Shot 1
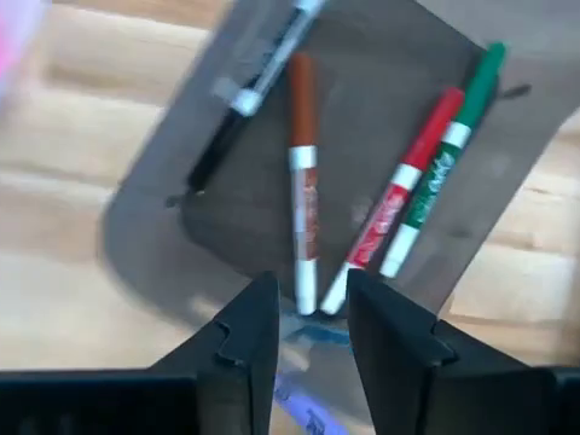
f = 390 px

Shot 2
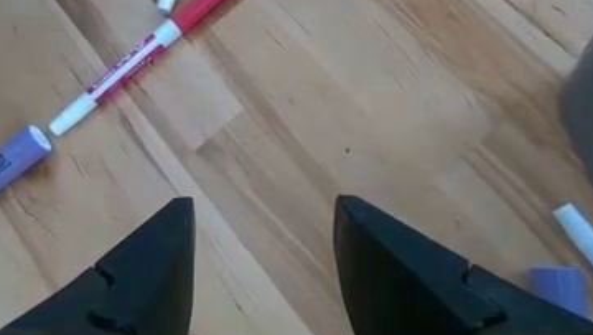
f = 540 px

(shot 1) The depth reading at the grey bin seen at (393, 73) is 21.3 centimetres.
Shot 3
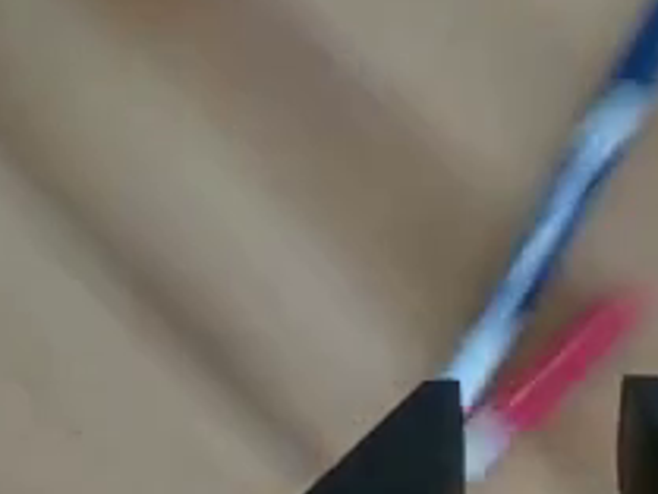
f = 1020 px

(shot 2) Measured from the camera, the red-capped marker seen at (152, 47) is 28.1 centimetres away.
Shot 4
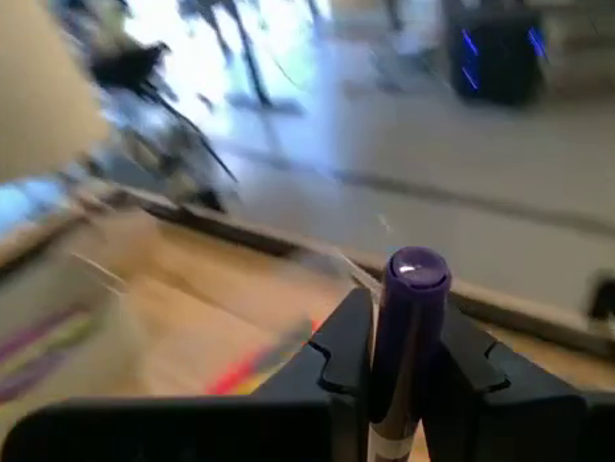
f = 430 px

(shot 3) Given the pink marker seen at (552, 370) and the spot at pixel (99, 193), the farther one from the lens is the spot at pixel (99, 193).
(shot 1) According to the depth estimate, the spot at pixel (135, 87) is 20.3 centimetres from the camera.
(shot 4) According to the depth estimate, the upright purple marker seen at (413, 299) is 7.0 centimetres from the camera.
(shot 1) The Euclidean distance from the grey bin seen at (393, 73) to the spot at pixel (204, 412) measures 21.1 centimetres.
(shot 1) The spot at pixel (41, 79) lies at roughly 19.8 centimetres from the camera.
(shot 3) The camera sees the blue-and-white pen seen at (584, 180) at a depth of 23.7 centimetres.
